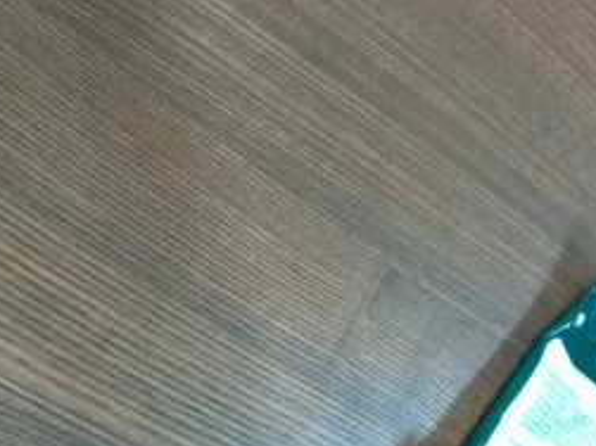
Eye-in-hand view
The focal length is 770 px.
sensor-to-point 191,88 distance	24.4 centimetres
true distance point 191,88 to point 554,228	16.4 centimetres
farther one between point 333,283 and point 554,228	point 554,228
